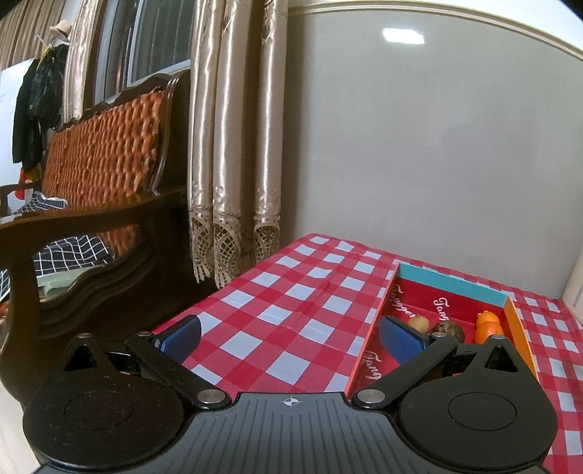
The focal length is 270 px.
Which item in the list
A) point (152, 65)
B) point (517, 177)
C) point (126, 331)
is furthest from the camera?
point (152, 65)

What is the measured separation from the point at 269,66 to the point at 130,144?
44.6 cm

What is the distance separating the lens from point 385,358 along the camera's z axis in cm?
25.2

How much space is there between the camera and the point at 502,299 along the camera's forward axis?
0.27 meters

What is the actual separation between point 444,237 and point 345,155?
0.876ft

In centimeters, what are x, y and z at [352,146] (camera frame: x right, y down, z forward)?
(12.6, -22.0, 53.0)

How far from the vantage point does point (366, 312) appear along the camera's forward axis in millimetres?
329

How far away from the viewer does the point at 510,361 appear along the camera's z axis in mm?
66

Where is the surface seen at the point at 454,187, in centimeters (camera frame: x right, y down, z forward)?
(31.6, -12.3, 45.1)

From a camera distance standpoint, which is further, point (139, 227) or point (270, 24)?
point (139, 227)

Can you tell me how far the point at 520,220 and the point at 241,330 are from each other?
538 millimetres

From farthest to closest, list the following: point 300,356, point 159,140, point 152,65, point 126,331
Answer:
point 152,65, point 159,140, point 126,331, point 300,356

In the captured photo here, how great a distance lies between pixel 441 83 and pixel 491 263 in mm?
372

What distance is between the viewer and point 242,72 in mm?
450

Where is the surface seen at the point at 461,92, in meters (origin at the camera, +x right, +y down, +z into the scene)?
(0.323, -0.303, 0.380)

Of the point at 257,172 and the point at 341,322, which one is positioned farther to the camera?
the point at 257,172

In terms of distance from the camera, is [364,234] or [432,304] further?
[364,234]

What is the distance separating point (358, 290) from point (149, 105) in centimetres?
69.4

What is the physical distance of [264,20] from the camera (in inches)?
16.74

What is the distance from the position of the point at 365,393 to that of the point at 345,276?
353mm

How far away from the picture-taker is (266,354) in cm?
25.4

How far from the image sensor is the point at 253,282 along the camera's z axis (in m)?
0.38

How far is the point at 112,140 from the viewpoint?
69.2 centimetres
